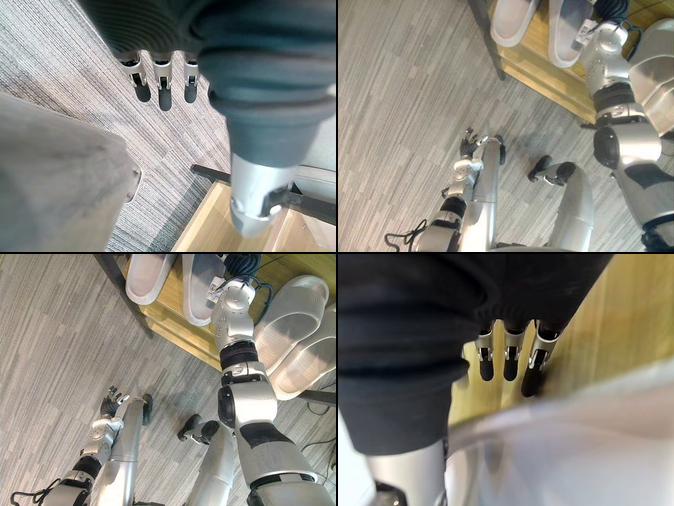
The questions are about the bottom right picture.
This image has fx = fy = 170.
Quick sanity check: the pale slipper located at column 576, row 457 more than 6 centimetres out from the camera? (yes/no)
Yes.
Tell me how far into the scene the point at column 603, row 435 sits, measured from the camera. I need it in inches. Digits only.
4.1
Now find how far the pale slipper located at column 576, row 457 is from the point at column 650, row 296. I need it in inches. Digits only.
3.8
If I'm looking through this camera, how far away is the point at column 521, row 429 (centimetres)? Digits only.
13.6
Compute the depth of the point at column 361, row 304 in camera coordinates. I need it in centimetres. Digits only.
3.5
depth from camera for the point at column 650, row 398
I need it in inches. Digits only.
3.5
